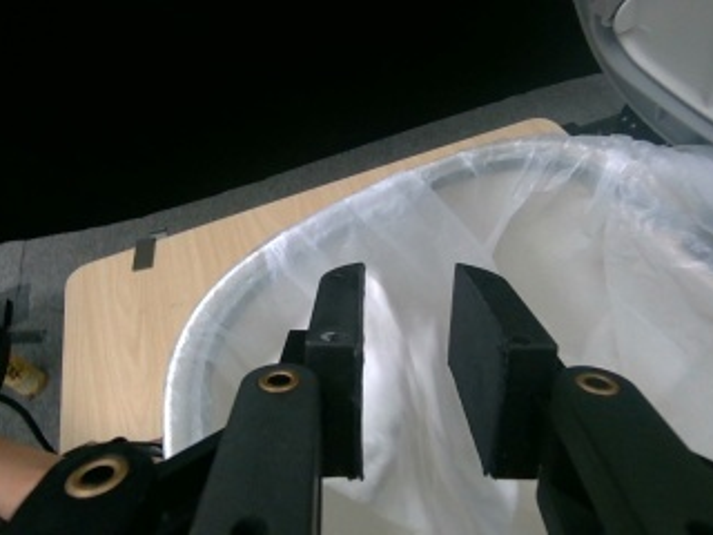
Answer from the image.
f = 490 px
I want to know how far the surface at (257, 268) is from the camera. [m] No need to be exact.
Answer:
0.18 m
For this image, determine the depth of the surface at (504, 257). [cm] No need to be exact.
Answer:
23 cm
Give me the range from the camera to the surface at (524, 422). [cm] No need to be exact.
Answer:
8 cm
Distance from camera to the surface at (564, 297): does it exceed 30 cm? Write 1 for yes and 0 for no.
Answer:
0
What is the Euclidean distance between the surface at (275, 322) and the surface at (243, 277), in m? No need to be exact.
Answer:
0.02 m
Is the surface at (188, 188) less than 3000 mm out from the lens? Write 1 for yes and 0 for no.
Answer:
1
